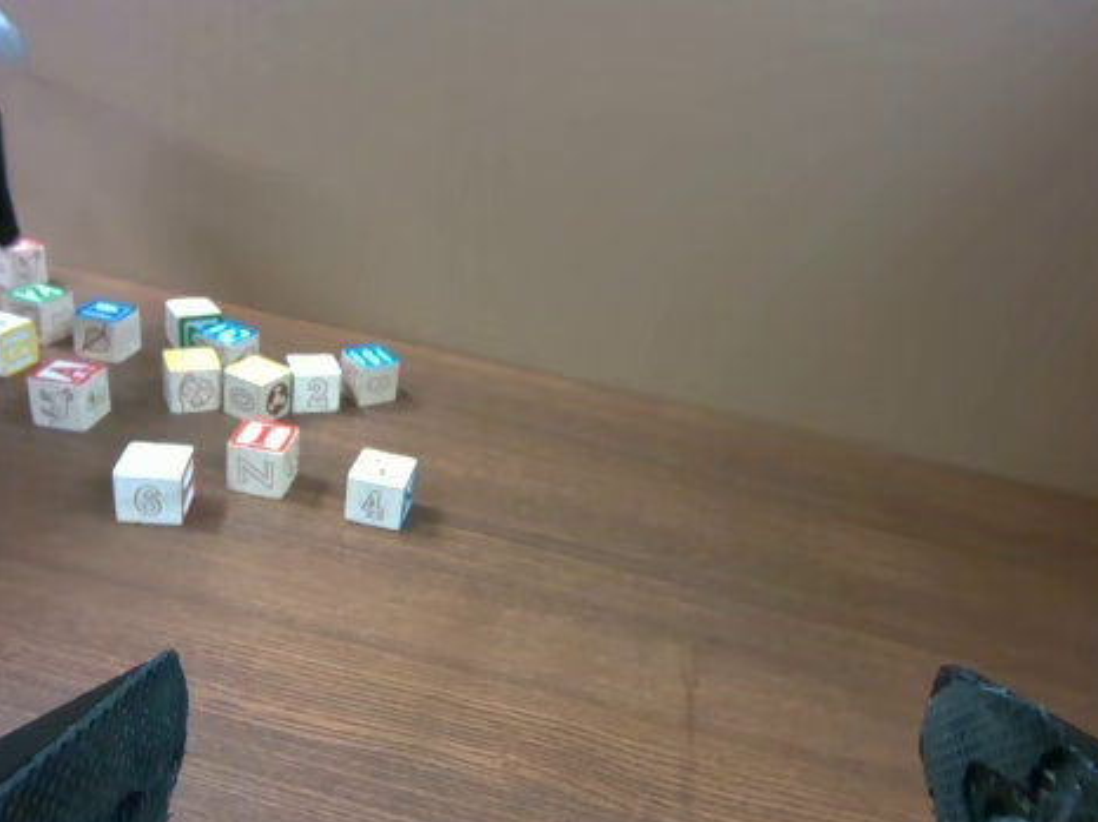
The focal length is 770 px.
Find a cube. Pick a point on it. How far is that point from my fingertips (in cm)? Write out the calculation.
Where the fingertips would meet: at (554, 702), depth ≈ 9.5 cm
Cube: at (151, 472), depth ≈ 36.3 cm
Forward = object depth − fingertip depth = 36.3 − 9.5 = 26.8 cm
Right of the fingertips ≈ -19.2 cm
Down from the fingertips ≈ -1.1 cm
Distance = √(forward² + right² + down²) = √(26.8² + (-19.2)² + (-1.1)²) = 33.0 cm
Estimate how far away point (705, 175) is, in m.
0.56
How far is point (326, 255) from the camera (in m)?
0.61
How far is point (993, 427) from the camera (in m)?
0.62
